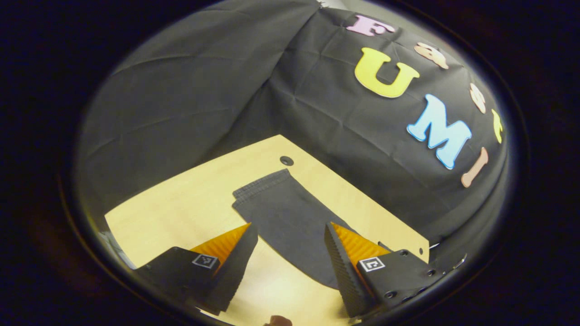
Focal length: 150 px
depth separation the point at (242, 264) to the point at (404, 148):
50.3 cm.
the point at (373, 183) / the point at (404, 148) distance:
30.0 cm.
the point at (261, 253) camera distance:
28.5 cm.
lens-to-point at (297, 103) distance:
91.0 cm.
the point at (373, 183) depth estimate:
75.6 cm.
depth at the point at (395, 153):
63.0 cm.
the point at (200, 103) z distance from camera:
68.6 cm.
